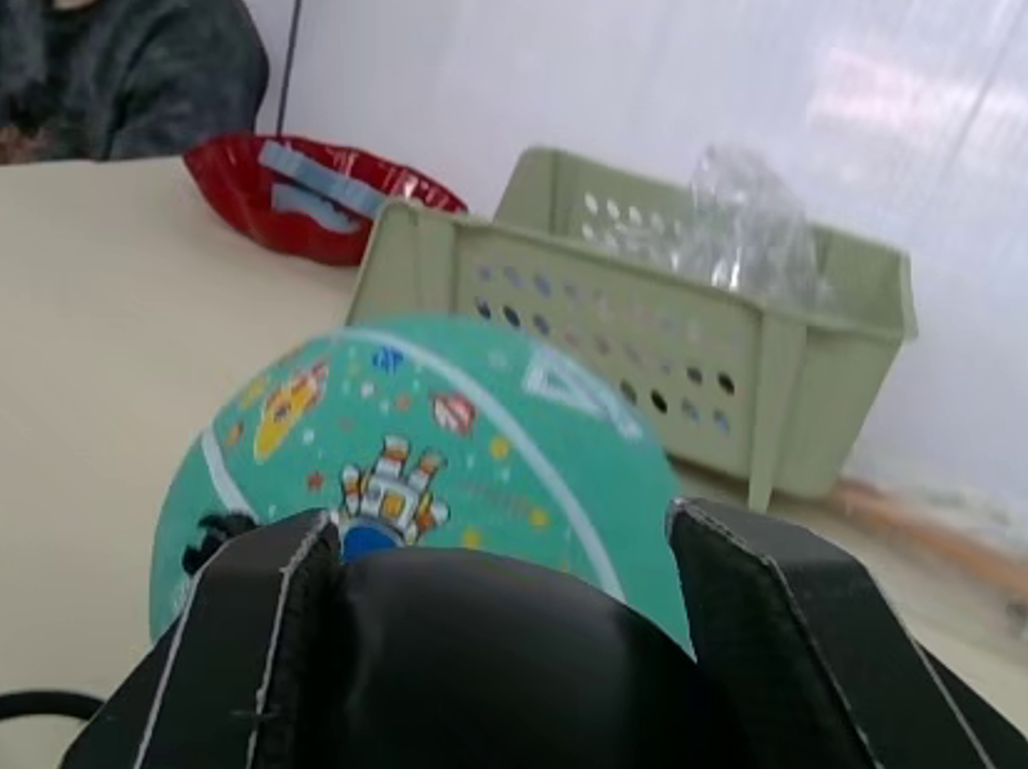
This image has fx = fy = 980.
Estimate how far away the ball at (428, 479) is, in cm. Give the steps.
True span ≈ 14.3 cm
Edge pixels: (178, 473), (678, 485)
Span in pixels = √((678 − 178)² + (485 − 473)²) = 500 px
Depth = focal length × true span ÷ span in pixels = 980 × 14.3 ÷ 500 = 28.0 cm
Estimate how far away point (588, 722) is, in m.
0.07
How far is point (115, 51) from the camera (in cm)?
108.5
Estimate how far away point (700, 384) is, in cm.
53.2
